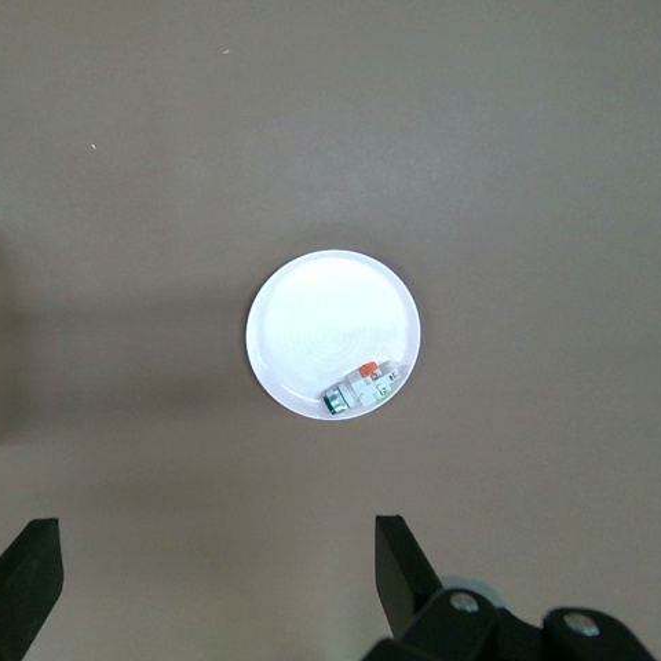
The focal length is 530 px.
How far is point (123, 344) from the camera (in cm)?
59.7
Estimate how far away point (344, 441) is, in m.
0.606
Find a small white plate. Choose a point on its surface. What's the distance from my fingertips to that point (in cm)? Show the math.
Where the fingertips would meet: at (218, 526), depth ~ 16.4 cm
Small white plate: at (335, 310), depth ~ 57.7 cm
Ahead = object depth - fingertip depth = 57.7 - 16.4 = 41.3 cm
Right of the fingertips ~ 9.9 cm
Down from the fingertips ~ -8.4 cm
Distance = sqrt(ahead**2 + right**2 + down**2) = sqrt(41.3**2 + 9.9**2 + (-8.4)**2) = 43.3 cm
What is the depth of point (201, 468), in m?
0.620
